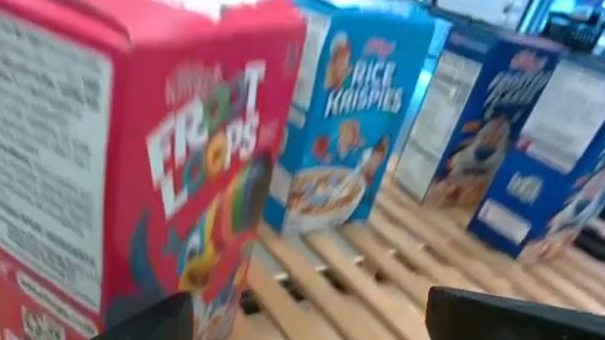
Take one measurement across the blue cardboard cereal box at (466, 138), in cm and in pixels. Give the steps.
Actual size ~ 12.1 cm
Endpoints: (440, 204), (509, 34)
Size in pixels = sqrt((509 - 440)**2 + (204 - 34)**2) = 183 px
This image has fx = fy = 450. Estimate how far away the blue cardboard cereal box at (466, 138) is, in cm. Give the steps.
Depth = focal length * actual size / size in pixels = 450 * 12.1 / 183 = 29.8 cm
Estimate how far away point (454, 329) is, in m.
0.092
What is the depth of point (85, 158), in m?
0.084
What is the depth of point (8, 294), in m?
0.118
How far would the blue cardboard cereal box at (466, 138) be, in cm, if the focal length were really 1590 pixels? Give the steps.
Depth = focal length * actual size / size in pixels = 1590 * 12.1 / 183 = 105.1 cm
